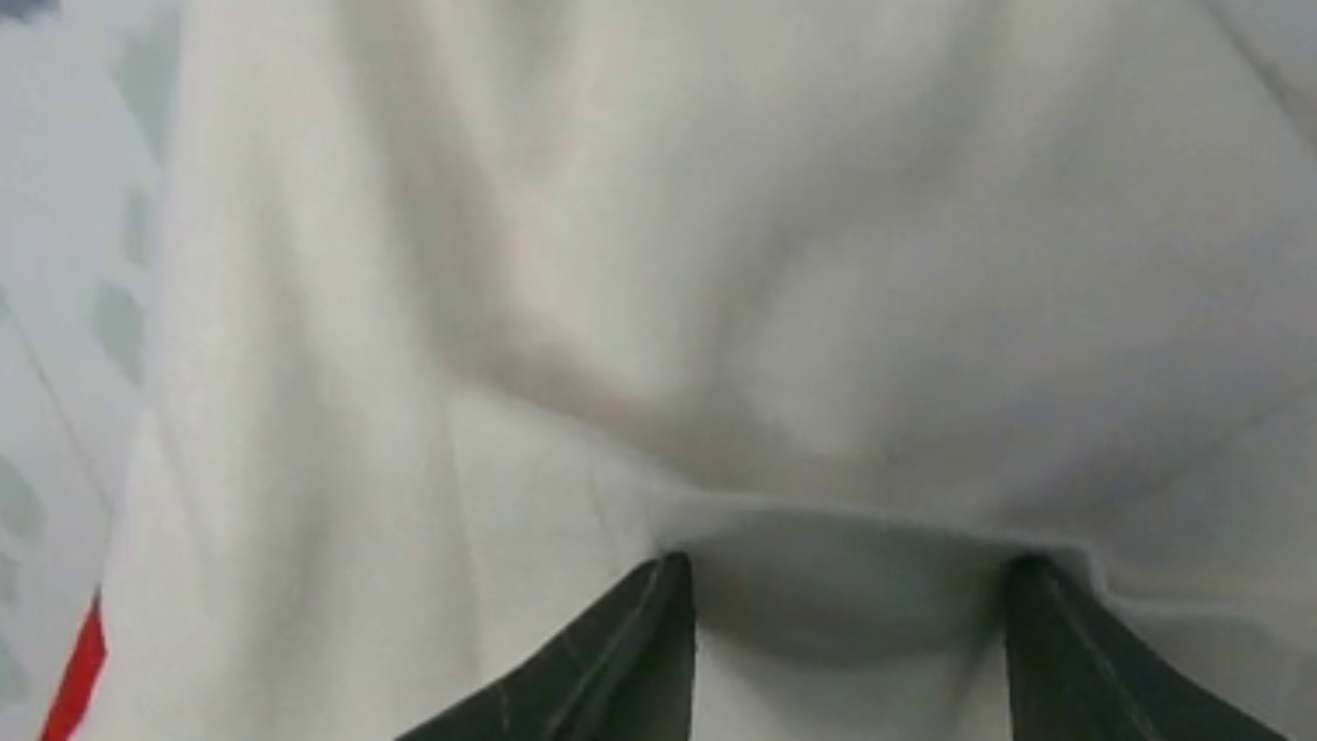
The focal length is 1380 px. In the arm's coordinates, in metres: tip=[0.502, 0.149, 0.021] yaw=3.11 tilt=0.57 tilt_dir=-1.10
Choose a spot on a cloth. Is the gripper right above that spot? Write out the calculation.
Cloth: pixel (766, 127)
Spot straight below the gripper: (846, 585)
Gap right in the image ≈ -0.008 m
Gap up in the image ≈ 0.050 m
Image right, in the arm's axes = (cos(yaw), sin(yaw)) = (cos(3.11), sin(3.11)) = (-1.000, 0.032)
Image up, in the arm's axes = (-sin(yaw), cos(yaw)) = (-0.032, -1.000)
Move = gap right × image right + gap up × image up = -0.008 × (-1.000, 0.032) + 0.050 × (-0.032, -1.000) = (0.006, -0.050) m
New position = tip + move = (0.502, 0.149) + (0.006, -0.050) = (0.508, 0.099) m
Distance to move = √(0.006² + (-0.050)²) = 0.050 m
Lined up (within 0.02 m)? 0.050 ≥ 0.02, so no
